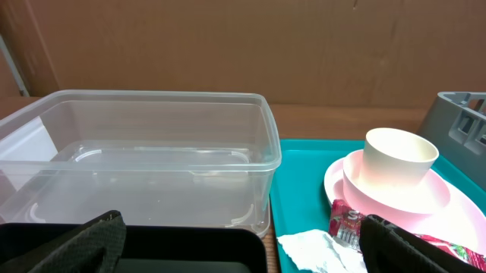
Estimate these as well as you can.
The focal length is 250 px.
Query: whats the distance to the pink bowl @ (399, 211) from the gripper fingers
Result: 23.2 centimetres
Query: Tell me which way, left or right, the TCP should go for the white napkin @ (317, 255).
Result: right
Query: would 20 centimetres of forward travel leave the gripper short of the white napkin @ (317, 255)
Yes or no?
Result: no
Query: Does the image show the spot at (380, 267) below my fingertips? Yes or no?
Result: yes
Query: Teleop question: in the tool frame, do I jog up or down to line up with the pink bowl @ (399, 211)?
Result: down
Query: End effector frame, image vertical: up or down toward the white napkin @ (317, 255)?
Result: down
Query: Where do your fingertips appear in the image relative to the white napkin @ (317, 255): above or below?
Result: above
